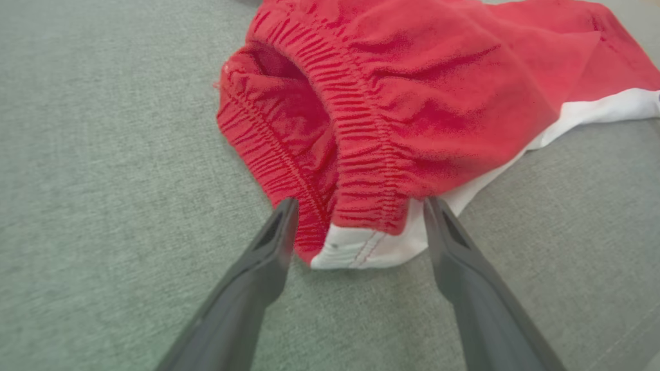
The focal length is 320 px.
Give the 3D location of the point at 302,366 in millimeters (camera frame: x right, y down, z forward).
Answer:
(-9, 60, 101)

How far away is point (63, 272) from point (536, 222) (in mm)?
194

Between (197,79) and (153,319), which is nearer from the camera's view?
(153,319)

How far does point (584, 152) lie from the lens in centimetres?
16.6

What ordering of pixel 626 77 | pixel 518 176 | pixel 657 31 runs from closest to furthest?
pixel 518 176, pixel 626 77, pixel 657 31

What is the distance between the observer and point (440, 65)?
114mm

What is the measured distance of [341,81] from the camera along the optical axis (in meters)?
0.109

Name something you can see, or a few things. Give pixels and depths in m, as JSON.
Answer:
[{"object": "gathered elastic waistband", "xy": [357, 132], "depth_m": 0.103}]

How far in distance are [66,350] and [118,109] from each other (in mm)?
109

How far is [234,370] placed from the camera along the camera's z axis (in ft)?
0.209

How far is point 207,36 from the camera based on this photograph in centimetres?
20.4

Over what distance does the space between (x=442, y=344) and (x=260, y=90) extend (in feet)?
0.400

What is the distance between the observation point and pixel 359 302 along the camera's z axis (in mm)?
113

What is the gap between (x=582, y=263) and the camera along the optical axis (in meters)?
0.129

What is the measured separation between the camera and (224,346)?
0.206 ft

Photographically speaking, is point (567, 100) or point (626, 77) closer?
point (567, 100)

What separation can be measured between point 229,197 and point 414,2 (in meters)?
0.106

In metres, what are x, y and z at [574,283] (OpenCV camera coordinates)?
(0.107, 0.043, 0.123)
